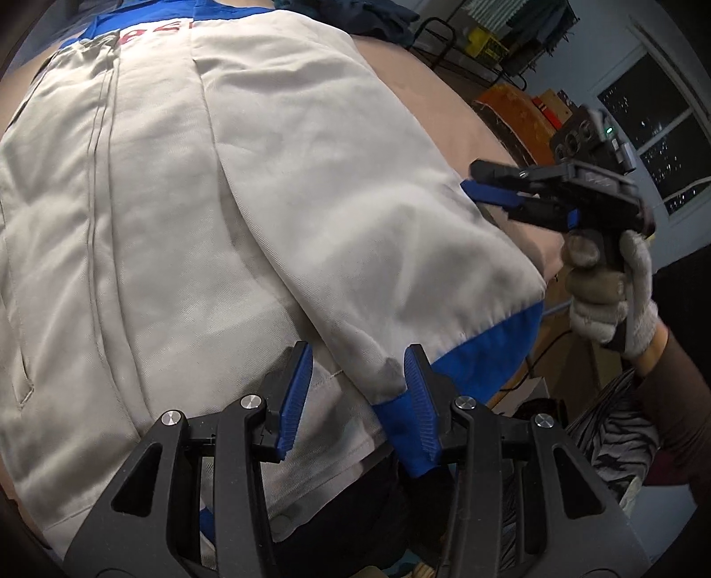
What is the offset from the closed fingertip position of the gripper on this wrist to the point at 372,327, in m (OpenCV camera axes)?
(0.009, -0.012, 0.009)

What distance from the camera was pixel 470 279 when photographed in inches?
6.57

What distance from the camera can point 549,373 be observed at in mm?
814

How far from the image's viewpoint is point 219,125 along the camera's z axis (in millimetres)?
154

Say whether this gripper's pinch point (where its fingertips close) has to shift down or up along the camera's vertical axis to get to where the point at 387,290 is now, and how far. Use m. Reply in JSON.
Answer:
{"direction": "up", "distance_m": 0.031}

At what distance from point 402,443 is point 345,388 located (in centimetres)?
4.3

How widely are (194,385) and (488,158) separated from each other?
400mm

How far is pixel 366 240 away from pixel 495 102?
182.9 cm

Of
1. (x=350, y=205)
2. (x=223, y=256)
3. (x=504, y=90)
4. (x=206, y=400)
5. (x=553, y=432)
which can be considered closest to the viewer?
(x=553, y=432)

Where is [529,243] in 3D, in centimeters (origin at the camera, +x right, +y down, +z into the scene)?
(21.6, -4.8, 28.8)

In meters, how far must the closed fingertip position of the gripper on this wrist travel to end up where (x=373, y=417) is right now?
0.038

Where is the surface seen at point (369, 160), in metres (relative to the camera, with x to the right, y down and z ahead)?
(0.010, -0.087, 0.180)

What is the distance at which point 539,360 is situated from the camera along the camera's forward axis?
800 mm

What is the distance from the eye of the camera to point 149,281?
10.9 centimetres

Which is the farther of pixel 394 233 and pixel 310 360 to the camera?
pixel 394 233

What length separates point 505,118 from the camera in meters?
1.297

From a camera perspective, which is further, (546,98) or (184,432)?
(546,98)

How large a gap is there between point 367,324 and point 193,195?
12.3 cm

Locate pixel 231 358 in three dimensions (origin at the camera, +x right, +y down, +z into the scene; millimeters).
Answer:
(-56, 34, 111)

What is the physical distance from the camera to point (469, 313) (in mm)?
164

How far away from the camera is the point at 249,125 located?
158 mm

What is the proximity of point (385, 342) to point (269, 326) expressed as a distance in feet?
0.196

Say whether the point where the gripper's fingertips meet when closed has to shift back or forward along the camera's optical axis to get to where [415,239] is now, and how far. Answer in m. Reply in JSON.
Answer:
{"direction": "forward", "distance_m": 0.030}

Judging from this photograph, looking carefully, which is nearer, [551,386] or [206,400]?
[206,400]

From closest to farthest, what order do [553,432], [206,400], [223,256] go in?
[553,432] → [206,400] → [223,256]

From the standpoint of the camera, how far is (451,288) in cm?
16.3

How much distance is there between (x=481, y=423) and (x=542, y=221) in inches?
7.63
